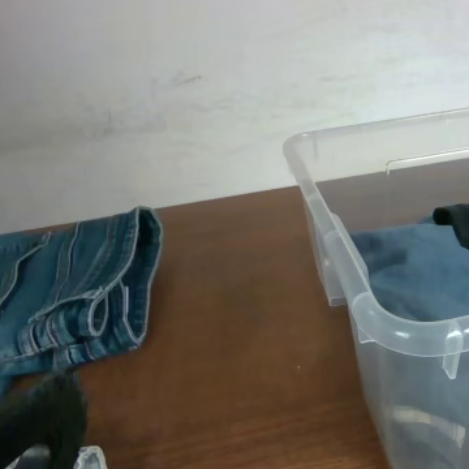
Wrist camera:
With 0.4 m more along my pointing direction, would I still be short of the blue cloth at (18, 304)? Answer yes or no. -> no
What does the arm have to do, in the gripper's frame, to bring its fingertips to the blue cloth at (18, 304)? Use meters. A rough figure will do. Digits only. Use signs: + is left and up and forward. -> [+0.24, -0.14, +0.23]
